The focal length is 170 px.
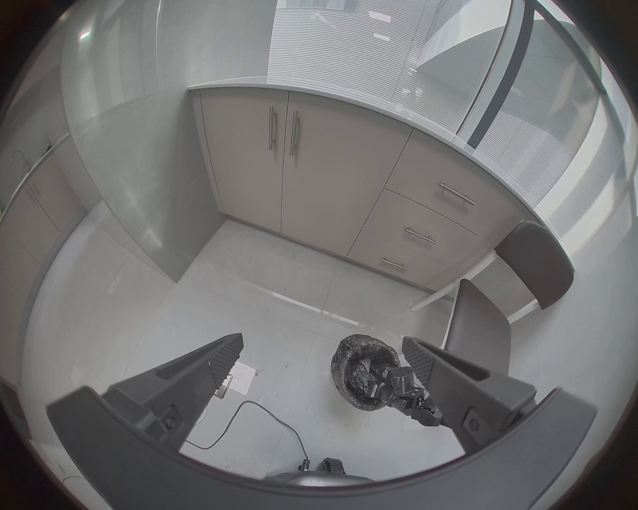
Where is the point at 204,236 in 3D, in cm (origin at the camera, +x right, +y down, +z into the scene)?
(-66.2, -10.5, 88.3)

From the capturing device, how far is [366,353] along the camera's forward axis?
559mm

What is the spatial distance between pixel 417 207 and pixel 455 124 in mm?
617

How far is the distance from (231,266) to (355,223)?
2.258ft

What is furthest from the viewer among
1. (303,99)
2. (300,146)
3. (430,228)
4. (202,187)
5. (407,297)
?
(407,297)

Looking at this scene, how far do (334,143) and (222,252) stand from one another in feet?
2.689

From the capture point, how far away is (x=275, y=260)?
3.142 ft

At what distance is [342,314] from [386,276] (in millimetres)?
395

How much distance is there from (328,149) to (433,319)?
1.096 meters

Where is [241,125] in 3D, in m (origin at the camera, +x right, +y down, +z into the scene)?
(-0.279, -0.470, 0.500)

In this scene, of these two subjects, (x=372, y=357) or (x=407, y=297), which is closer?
(x=372, y=357)

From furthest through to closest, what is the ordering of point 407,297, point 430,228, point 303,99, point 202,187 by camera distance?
1. point 407,297
2. point 202,187
3. point 430,228
4. point 303,99

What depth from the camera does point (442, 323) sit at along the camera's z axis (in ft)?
2.980

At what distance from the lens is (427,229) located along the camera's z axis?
61.6 cm

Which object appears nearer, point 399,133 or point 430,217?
point 399,133

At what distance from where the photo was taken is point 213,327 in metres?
0.692

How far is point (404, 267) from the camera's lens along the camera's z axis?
831 millimetres

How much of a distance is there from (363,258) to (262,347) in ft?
2.155

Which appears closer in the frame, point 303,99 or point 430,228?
point 303,99

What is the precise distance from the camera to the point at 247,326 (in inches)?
28.80

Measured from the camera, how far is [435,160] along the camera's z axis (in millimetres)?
416

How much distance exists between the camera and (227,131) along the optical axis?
52.6cm

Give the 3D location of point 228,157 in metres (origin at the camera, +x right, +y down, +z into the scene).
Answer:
(-0.387, -0.416, 0.624)
